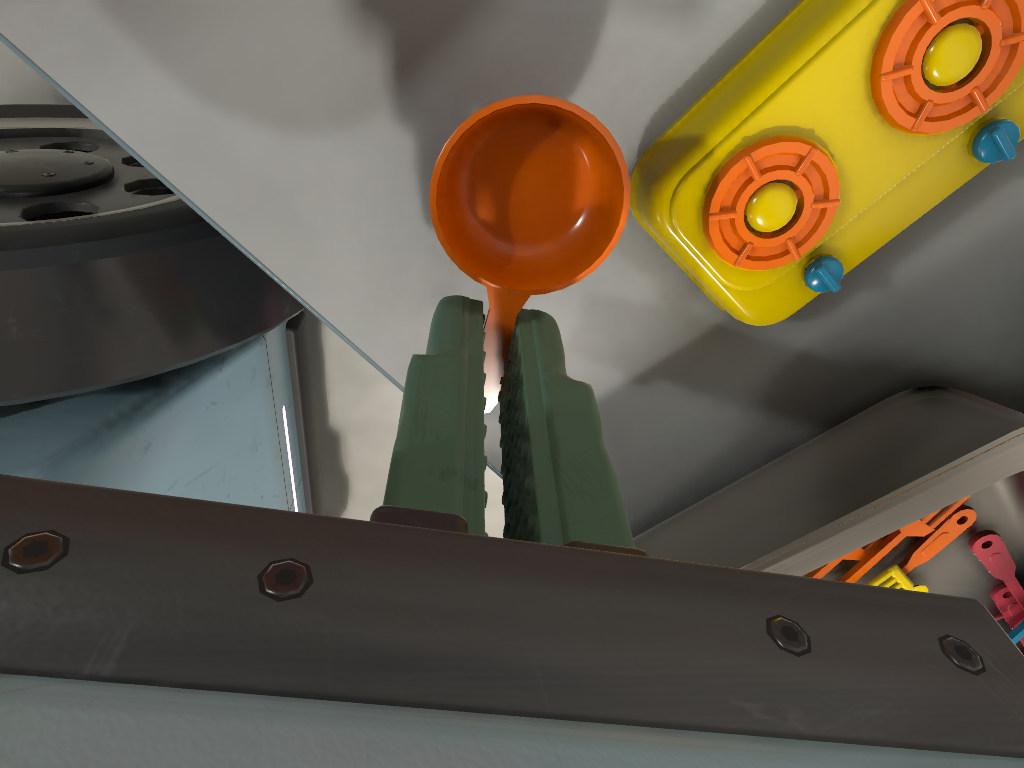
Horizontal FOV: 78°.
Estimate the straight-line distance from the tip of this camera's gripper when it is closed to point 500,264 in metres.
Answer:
0.02

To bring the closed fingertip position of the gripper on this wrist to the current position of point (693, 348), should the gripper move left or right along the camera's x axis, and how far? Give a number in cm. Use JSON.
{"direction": "right", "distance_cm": 6.0}

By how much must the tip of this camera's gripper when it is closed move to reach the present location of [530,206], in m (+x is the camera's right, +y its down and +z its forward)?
(0.009, -0.028, -0.016)

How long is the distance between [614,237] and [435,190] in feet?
0.12

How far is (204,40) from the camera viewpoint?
0.14 m

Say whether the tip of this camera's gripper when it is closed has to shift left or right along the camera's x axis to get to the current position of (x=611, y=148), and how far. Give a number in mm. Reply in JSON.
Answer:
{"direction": "right", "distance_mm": 24}

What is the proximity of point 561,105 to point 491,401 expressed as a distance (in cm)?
6.7

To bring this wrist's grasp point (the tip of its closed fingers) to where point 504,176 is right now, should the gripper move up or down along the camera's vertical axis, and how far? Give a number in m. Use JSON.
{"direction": "up", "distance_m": 0.033}

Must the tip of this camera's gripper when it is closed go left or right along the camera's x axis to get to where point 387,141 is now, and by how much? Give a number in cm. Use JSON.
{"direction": "left", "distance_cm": 2.5}

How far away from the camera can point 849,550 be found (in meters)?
0.16

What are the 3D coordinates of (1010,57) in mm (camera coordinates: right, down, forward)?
(103, -68, 130)

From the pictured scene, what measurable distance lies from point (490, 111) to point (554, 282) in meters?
0.04

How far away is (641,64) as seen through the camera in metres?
0.15

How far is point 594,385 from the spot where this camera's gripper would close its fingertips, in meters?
0.05

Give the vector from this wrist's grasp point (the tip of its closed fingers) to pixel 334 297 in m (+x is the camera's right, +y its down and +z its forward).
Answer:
(-0.044, -0.013, 0.023)

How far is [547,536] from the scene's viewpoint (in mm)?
88

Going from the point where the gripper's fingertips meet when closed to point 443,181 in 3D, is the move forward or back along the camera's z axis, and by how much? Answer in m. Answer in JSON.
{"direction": "back", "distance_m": 0.027}

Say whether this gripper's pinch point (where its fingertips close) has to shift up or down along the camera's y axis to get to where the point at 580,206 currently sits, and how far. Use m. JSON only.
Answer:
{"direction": "up", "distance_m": 0.028}

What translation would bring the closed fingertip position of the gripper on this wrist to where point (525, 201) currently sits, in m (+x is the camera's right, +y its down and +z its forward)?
(0.008, -0.028, -0.017)

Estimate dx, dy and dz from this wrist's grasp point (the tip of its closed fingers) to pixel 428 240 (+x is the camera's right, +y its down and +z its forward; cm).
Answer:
(-1.7, -2.7, 1.5)
